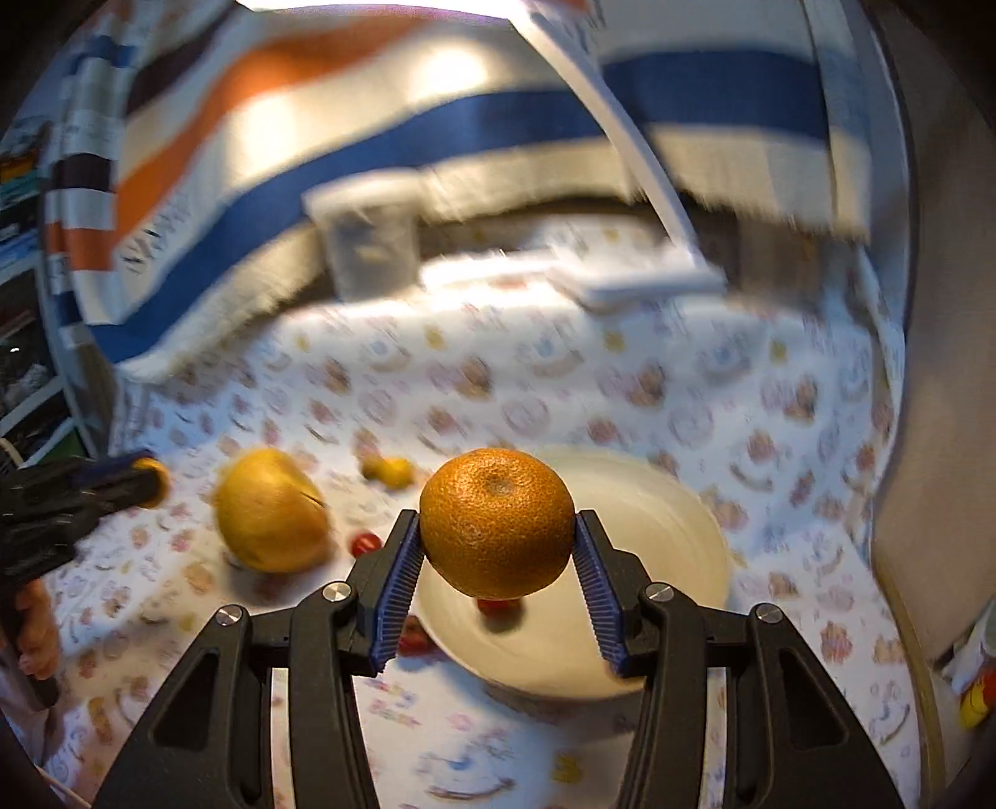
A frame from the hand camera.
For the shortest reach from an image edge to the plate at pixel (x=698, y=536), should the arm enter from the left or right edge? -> right
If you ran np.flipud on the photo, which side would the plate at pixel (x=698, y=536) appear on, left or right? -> right
